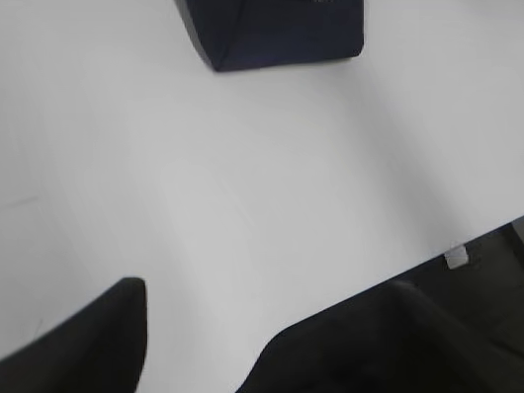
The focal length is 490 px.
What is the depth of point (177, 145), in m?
0.387
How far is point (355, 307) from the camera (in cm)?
37.0
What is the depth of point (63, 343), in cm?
8.4
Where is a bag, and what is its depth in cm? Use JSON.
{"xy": [250, 26], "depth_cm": 36.1}
